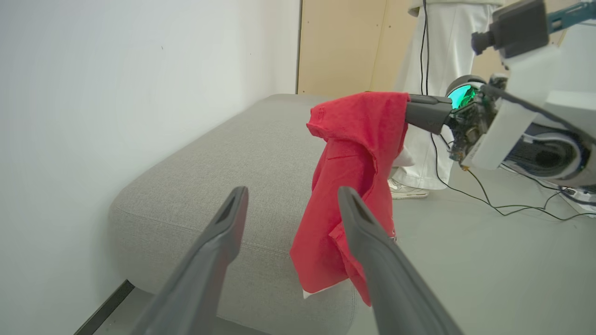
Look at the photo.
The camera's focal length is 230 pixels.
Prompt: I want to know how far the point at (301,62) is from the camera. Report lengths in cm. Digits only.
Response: 169.9

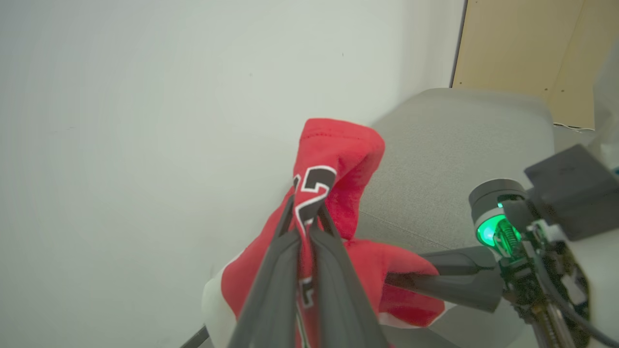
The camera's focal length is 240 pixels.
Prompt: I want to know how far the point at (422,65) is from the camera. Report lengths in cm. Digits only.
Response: 115.4

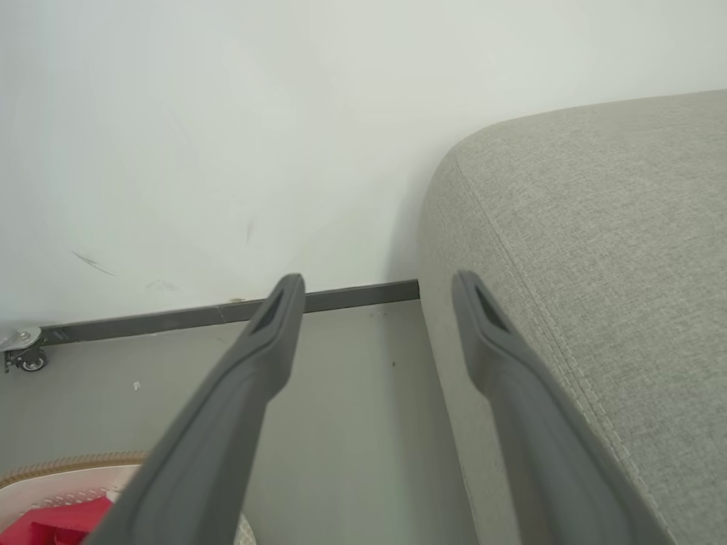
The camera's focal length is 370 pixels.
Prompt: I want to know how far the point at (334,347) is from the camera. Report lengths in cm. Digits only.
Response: 62.8

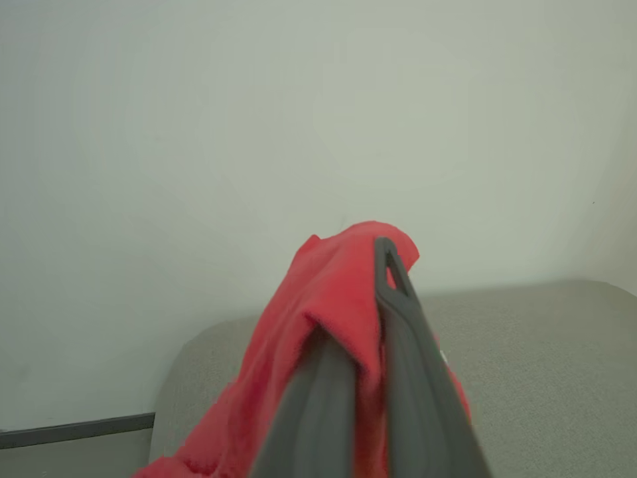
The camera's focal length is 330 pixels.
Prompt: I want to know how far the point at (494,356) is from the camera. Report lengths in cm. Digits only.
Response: 42.1

